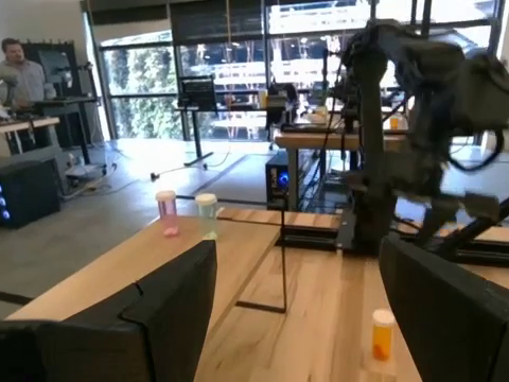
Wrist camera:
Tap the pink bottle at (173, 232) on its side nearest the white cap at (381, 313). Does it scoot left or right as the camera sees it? left
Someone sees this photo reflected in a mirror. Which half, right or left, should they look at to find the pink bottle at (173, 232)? right
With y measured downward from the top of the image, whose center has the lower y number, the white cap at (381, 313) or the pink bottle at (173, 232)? the pink bottle
